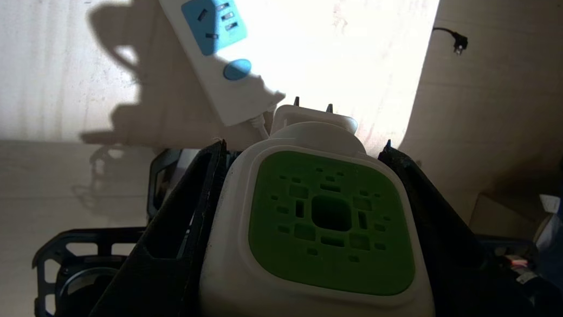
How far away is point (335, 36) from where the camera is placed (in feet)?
0.92

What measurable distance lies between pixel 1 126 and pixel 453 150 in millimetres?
1224

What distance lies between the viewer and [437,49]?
3.464 feet

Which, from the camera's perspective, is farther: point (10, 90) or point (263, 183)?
point (10, 90)

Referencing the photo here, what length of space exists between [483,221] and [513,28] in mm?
627

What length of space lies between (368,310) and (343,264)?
10 mm

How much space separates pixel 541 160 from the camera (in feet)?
4.20

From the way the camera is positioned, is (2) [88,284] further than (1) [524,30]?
No

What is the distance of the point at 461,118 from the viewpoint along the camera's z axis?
1155 millimetres

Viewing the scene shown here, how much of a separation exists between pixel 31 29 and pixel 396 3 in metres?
0.26

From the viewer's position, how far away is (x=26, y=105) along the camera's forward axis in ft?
0.77

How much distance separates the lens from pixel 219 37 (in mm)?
229

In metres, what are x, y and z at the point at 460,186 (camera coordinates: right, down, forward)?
(0.630, 0.098, 1.256)

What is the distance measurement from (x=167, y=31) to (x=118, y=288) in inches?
8.32

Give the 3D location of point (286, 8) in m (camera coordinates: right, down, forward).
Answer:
(0.004, -0.111, 0.264)

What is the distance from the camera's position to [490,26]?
1066 millimetres

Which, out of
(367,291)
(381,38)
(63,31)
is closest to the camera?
(367,291)

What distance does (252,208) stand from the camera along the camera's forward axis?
83 millimetres

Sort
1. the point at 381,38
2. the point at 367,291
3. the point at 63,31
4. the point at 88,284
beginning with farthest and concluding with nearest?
the point at 88,284 → the point at 381,38 → the point at 63,31 → the point at 367,291

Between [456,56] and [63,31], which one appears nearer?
[63,31]

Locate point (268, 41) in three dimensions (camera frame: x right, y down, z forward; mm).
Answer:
(-10, -88, 268)

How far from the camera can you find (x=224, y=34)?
23.0cm

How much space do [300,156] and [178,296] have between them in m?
0.05
